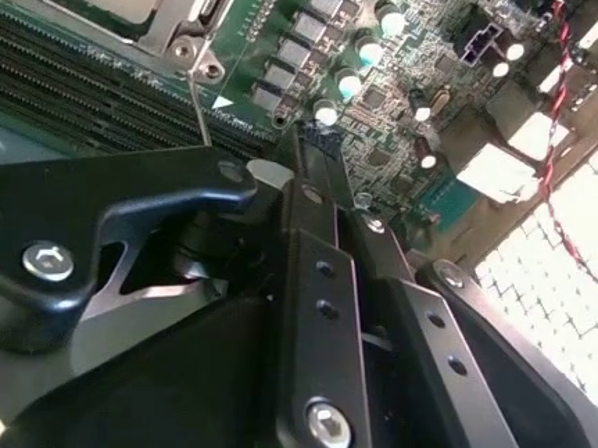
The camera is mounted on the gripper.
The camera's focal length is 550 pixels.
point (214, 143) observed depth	8.5 inches
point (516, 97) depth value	7.6 inches
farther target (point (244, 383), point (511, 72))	point (511, 72)
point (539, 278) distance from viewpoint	7.2 inches
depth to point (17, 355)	2.7 inches
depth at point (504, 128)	7.6 inches
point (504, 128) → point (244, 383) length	6.0 inches
